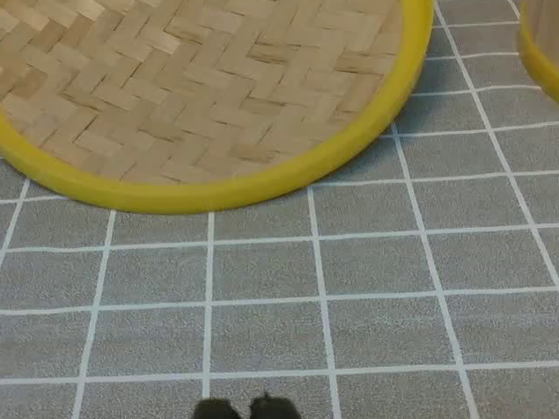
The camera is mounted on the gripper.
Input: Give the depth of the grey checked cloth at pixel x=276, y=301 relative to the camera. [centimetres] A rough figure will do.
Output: 33 centimetres
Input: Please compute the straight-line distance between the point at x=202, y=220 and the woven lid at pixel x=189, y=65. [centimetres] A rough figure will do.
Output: 12 centimetres
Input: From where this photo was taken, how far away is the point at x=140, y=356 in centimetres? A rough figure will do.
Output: 31 centimetres
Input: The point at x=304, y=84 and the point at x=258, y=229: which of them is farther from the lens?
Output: The point at x=304, y=84
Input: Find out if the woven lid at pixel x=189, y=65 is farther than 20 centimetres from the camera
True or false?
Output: True
